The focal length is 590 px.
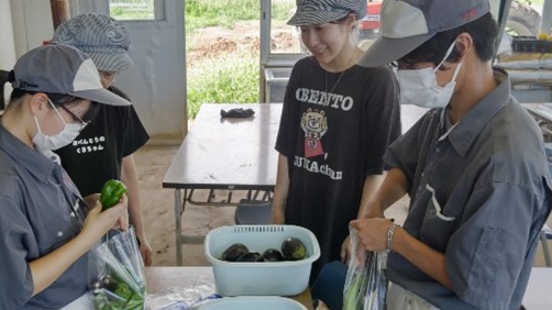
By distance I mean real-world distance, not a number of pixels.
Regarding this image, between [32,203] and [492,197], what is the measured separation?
91cm

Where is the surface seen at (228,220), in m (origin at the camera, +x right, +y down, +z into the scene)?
(-0.32, 0.44, 3.93)

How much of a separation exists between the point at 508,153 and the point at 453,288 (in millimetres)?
285

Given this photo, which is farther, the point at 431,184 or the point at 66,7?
the point at 66,7

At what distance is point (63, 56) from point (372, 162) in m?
0.97

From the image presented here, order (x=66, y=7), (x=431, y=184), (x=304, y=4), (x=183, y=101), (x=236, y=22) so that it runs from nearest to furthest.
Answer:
(x=431, y=184)
(x=304, y=4)
(x=66, y=7)
(x=183, y=101)
(x=236, y=22)

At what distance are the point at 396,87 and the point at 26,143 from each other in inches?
41.9

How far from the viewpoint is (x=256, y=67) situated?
7.07 metres

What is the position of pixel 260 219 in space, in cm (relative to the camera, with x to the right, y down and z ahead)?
(-7, 29, 266)

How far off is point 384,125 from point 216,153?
125 cm

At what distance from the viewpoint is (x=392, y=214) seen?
154 inches

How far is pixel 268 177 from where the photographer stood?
2536 mm

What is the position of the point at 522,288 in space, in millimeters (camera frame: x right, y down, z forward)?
(509, 276, 1232)

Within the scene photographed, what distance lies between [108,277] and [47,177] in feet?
0.86

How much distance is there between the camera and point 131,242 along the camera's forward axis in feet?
4.51

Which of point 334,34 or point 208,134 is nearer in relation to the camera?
point 334,34

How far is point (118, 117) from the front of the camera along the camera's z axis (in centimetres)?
187

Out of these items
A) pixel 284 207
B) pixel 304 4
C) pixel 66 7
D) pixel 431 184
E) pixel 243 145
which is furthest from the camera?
pixel 66 7

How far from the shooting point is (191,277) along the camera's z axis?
1.66 m

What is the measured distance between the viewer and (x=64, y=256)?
1.19m

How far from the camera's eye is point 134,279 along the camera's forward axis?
1.30m

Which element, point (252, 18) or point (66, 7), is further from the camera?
point (252, 18)

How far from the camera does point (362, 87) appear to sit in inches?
69.9
